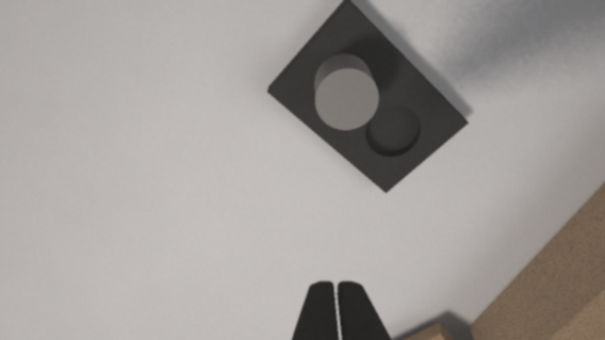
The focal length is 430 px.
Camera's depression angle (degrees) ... 62 deg
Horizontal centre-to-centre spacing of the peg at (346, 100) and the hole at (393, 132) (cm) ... 3.2 centimetres
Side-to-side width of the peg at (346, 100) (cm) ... 2.4 centimetres
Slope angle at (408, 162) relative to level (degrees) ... 0 deg
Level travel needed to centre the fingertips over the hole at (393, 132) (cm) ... 3.1 centimetres
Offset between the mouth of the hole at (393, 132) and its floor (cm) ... 0.6 centimetres
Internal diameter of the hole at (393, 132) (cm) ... 2.4 centimetres
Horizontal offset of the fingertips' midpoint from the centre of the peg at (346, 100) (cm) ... 3.2 centimetres
